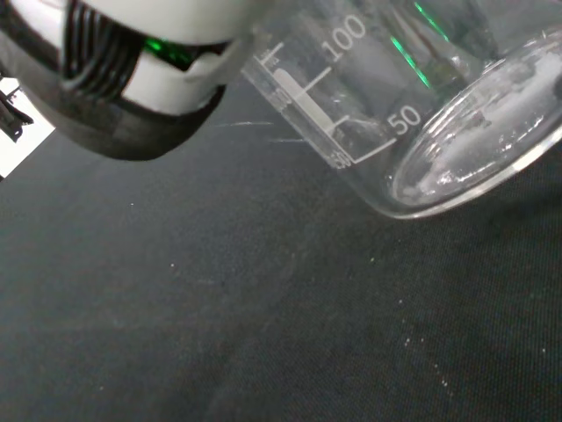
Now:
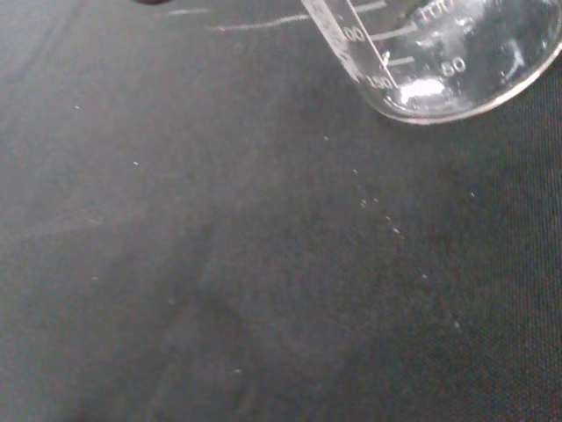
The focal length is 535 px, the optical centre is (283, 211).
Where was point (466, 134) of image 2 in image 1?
[537, 275]
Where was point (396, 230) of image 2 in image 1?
[444, 384]
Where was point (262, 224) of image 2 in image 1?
[287, 350]
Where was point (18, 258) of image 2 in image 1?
[40, 352]
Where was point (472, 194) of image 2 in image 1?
[543, 351]
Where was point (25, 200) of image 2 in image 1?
[64, 289]
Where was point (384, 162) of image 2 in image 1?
[435, 295]
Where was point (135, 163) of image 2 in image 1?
[172, 265]
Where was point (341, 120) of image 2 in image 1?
[390, 241]
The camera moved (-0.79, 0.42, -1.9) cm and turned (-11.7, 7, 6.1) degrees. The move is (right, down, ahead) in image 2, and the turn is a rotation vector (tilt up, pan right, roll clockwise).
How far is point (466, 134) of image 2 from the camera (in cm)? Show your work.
Match in image 1: (537, 275)
Lens distortion: small
With the camera's turn undone = (537, 275) rotated by (11.7, -7, -6.1) degrees = (461, 142)
Disparity in y = 142 − 134 = 8 px, too small to triangulate
Estimated depth ≈ 14.8 cm
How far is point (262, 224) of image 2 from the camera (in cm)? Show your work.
Match in image 1: (287, 350)
Lens distortion: small
With the camera's turn undone = (287, 350) rotated by (11.7, -7, -6.1) degrees = (231, 241)
Disparity in x = 231 − 262 = -31 px
Pixels from centre = 231 − 283 = -52 px
Depth = (focal length × move right − pixels from centre × move ahead) / disparity = (535 × (-0.79) − (-52) × (-1.9)) / (-31) = (-422.65 − 98.8) / (-31) = -521.45 / (-31) = 16.8 cm
